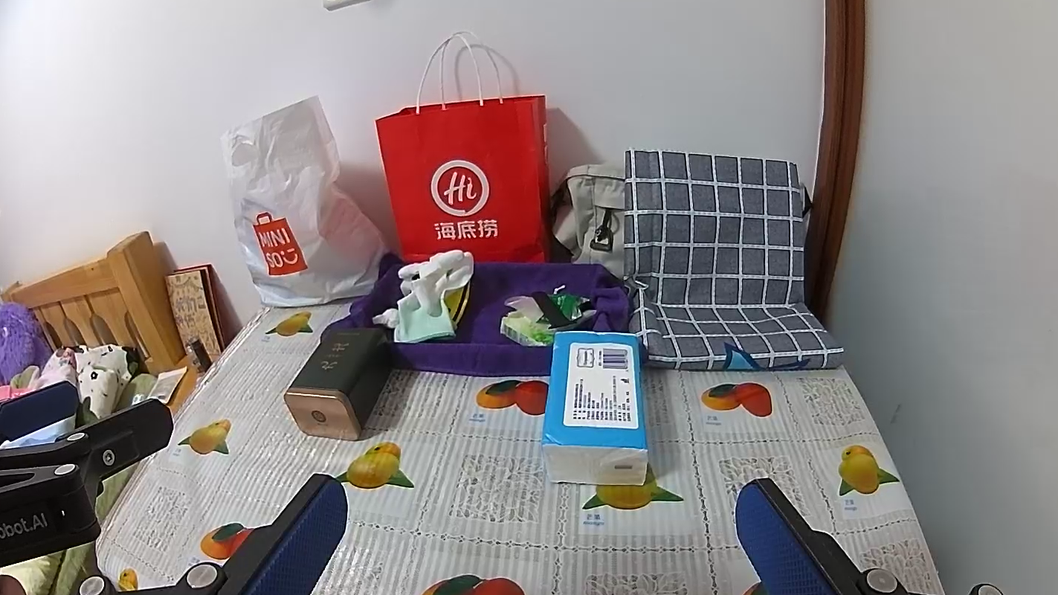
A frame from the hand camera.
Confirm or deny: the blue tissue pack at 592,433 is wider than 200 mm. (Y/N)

N.

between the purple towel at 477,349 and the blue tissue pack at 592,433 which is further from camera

The purple towel.

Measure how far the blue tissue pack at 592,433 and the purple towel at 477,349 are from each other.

Around 19 cm.

